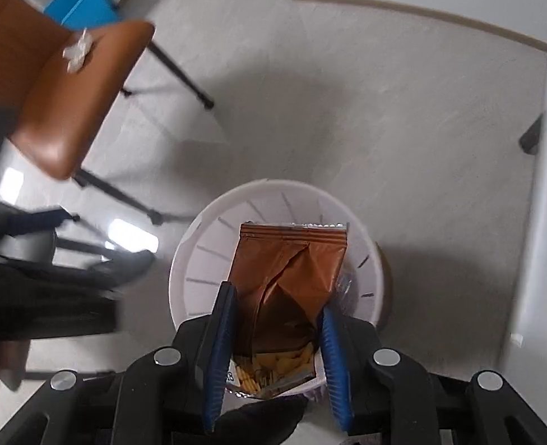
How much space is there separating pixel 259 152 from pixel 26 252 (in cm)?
71.0

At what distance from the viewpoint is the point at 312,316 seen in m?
0.112

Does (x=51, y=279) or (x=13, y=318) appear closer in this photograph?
(x=13, y=318)

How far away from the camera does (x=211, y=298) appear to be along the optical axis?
478mm

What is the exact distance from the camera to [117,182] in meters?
1.172

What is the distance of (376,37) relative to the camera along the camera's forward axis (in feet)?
3.338

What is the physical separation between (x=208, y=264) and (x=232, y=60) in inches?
36.98

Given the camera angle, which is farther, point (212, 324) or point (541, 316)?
point (541, 316)

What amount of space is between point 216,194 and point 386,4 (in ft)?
2.991

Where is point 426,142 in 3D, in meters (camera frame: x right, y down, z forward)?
(0.434, -0.223, 0.894)

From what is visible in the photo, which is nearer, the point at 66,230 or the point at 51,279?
the point at 51,279

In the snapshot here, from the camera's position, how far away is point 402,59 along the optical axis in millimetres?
974

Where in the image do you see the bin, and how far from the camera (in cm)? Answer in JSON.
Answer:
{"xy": [202, 246], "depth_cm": 45.0}

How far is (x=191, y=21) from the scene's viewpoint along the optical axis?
1.284 metres

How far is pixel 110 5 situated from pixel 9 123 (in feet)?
5.782

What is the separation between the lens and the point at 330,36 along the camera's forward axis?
3.498ft

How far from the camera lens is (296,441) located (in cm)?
80.2

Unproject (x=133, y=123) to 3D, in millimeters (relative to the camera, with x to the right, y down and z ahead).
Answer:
(-547, -381, 1223)

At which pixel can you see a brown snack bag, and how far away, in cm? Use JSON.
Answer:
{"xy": [288, 279], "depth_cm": 11.7}
